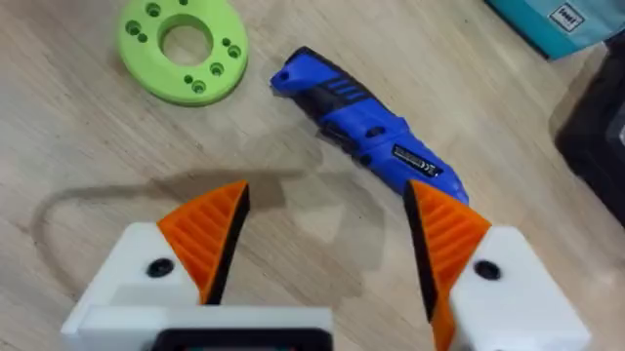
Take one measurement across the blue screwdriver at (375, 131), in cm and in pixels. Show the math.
Real size ≈ 5.0 cm
Edges: (354, 159), (392, 112)
Apparent size = √((392 − 354)² + (159 − 112)²) = 60 px
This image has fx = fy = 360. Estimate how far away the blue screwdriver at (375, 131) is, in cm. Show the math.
Distance from the camera = focal length × real size ÷ apparent size = 360 × 5.0 ÷ 60 = 30.0 cm
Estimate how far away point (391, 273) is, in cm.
33.4
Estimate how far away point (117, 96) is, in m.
0.261
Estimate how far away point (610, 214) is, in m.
0.431
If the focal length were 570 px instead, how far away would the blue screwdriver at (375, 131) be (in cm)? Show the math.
Distance from the camera = focal length × real size ÷ apparent size = 570 × 5.0 ÷ 60 = 47.5 cm
